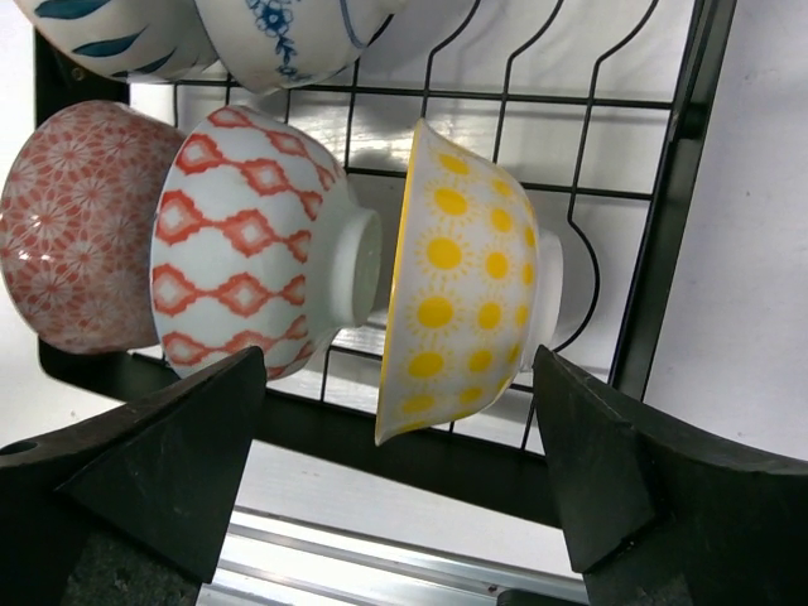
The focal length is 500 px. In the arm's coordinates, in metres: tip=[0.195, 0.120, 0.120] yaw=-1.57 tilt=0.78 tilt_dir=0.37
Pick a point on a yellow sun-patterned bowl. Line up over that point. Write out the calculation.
Yellow sun-patterned bowl: pixel (475, 302)
Spot straight below the gripper: (396, 362)
Error right in the image ≈ 0.023 m
Error up in the image ≈ 0.019 m
Image right, in the arm's axes = (cos(yaw), sin(yaw)) = (cos(-1.57), sin(-1.57)) = (0.001, -1.000)
Image up, in the arm's axes = (-sin(yaw), cos(yaw)) = (1.000, 0.001)
Move = error right × image right + error up × image up = 0.023 × (0.001, -1.000) + 0.019 × (1.000, 0.001) = (0.019, -0.023) m
Goal = tip + move = (0.195, 0.120) + (0.019, -0.023) = (0.214, 0.097) m
Length of the move = √(0.019² + (-0.023)²) = 0.030 m
Lined up before moving (within 0.02 m)? 0.030 ≥ 0.02, so no
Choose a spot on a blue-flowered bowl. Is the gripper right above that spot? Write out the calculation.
Blue-flowered bowl: pixel (133, 41)
Spot straight below the gripper: (396, 362)
Error right in the image ≈ -0.123 m
Error up in the image ≈ 0.113 m
Image right, in the arm's axes = (cos(yaw), sin(yaw)) = (cos(-1.57), sin(-1.57)) = (0.001, -1.000)
Image up, in the arm's axes = (-sin(yaw), cos(yaw)) = (1.000, 0.001)
Move = error right × image right + error up × image up = -0.123 × (0.001, -1.000) + 0.113 × (1.000, 0.001) = (0.113, 0.123) m
Goal = tip + move = (0.195, 0.120) + (0.113, 0.123) = (0.308, 0.243) m
Length of the move = √(0.113² + 0.123²) = 0.167 m
Lined up (within 0.02 m)? 0.167 ≥ 0.02, so no
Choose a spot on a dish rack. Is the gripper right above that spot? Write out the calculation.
Dish rack: pixel (312, 417)
Spot straight below the gripper: (396, 362)
Error right in the image ≈ -0.078 m
Error up in the image ≈ -0.058 m
Image right, in the arm's axes = (cos(yaw), sin(yaw)) = (cos(-1.57), sin(-1.57)) = (0.001, -1.000)
Image up, in the arm's axes = (-sin(yaw), cos(yaw)) = (1.000, 0.001)
Move = error right × image right + error up × image up = -0.078 × (0.001, -1.000) + (-0.058) × (1.000, 0.001) = (-0.058, 0.078) m
Goal = tip + move = (0.195, 0.120) + (-0.058, 0.078) = (0.137, 0.198) m
Length of the move = √((-0.058)² + 0.078²) = 0.097 m
Lined up (within 0.02 m)? 0.097 ≥ 0.02, so no
